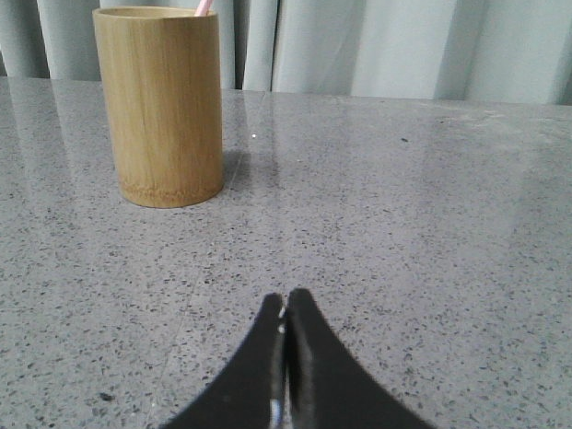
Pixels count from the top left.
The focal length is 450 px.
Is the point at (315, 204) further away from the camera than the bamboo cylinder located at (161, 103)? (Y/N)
Y
